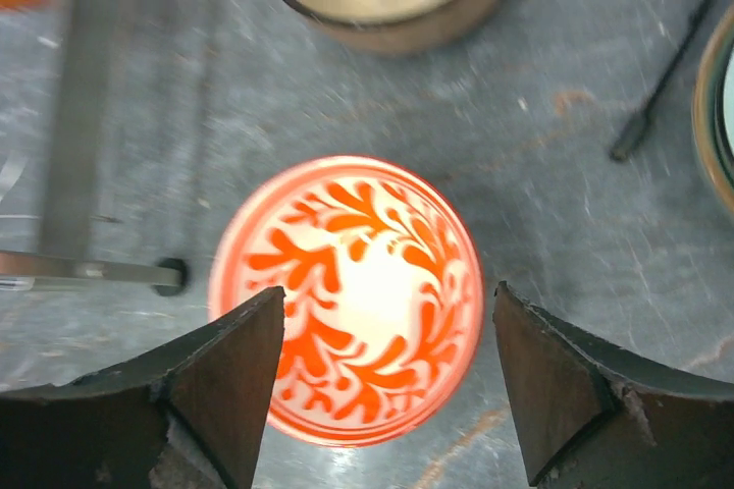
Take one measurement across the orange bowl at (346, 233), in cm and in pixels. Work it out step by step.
Physical size ≈ 11.5 cm
Edge pixels: (283, 173), (421, 422)
Size in the image = √((421 − 283)² + (422 − 173)²) = 285 px
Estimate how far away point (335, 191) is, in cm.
19.7
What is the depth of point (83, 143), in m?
0.25
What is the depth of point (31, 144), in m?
0.30
